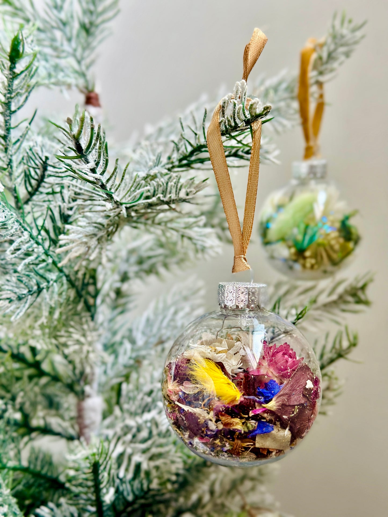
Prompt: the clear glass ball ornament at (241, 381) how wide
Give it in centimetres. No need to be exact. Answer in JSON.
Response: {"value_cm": 7}

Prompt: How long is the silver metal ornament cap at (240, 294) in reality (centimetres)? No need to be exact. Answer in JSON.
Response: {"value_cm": 2}

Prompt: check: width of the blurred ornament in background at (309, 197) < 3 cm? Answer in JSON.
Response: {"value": false}

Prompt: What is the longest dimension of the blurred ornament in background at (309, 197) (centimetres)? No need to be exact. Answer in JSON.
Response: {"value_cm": 18}

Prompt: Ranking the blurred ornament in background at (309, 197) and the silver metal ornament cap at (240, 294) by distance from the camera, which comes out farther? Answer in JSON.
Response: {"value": "blurred ornament in background"}

